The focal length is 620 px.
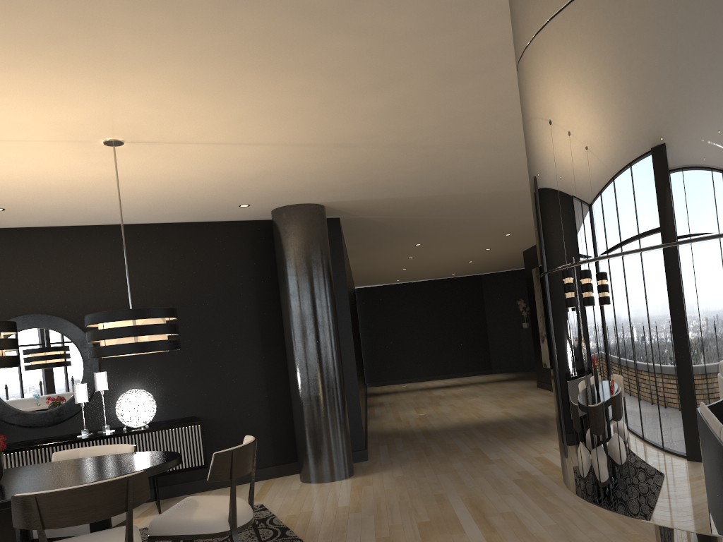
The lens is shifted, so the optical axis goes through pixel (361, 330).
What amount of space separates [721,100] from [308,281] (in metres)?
5.05

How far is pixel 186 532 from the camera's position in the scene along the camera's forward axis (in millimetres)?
3643

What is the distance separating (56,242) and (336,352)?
2858 mm

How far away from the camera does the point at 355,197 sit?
6.11 m

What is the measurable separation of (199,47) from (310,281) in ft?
11.2

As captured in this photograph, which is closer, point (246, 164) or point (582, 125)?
point (582, 125)

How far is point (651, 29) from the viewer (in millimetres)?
1264

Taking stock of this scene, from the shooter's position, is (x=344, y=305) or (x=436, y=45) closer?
(x=436, y=45)

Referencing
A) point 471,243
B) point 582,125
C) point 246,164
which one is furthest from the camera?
point 471,243

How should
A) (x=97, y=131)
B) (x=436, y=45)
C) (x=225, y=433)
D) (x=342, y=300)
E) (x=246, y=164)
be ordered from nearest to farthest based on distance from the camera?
1. (x=436, y=45)
2. (x=97, y=131)
3. (x=246, y=164)
4. (x=225, y=433)
5. (x=342, y=300)

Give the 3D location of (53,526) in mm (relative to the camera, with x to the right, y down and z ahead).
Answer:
(-1476, 940, 2986)

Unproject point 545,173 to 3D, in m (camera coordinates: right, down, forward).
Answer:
(0.47, -0.41, 1.60)

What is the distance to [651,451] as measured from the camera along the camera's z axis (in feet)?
4.40

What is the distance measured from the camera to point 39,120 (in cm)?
340

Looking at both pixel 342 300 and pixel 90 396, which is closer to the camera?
pixel 90 396

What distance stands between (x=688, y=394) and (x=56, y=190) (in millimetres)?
4737

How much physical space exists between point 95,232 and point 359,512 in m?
3.67

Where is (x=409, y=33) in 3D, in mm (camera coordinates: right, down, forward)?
(220, -1370, 2871)

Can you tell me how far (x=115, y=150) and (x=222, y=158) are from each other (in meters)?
0.78

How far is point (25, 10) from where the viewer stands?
236 cm

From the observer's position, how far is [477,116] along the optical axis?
411 cm

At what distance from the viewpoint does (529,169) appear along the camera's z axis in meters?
1.76

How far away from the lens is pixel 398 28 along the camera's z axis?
2815mm
